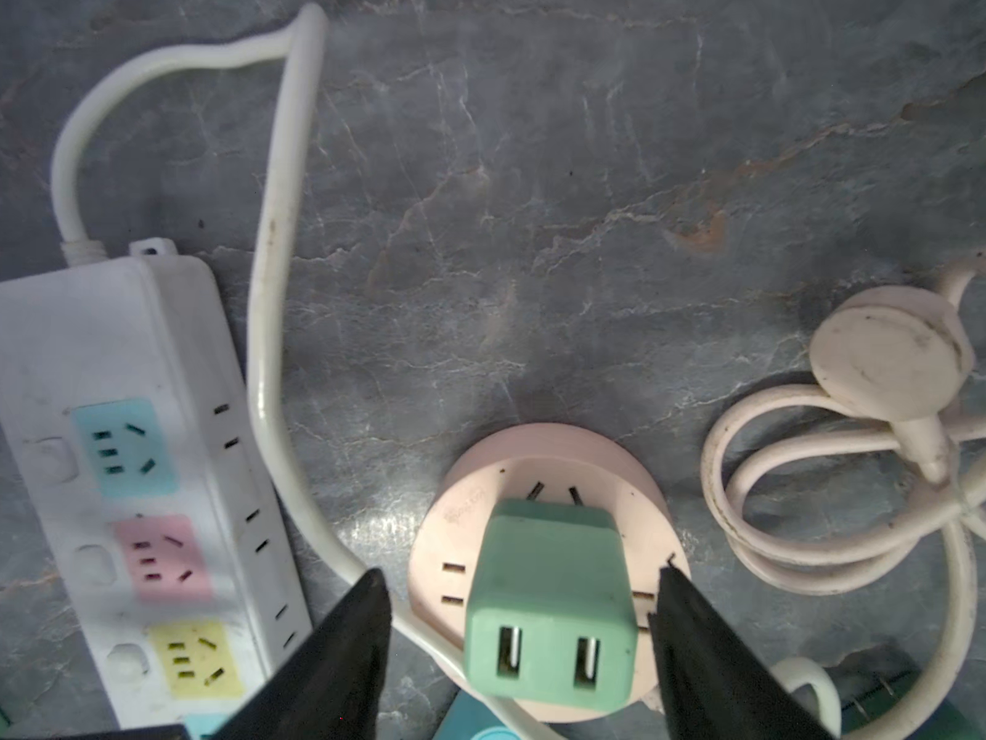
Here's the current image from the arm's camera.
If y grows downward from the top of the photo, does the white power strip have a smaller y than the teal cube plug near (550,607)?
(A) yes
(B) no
A
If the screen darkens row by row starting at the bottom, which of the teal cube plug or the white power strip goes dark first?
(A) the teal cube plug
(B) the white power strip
A
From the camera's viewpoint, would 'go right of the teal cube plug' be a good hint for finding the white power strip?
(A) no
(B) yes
A
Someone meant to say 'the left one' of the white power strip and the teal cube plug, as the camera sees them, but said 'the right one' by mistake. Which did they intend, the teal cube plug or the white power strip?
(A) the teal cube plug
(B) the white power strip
B
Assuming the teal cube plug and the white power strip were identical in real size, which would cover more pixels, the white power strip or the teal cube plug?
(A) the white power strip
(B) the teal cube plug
B
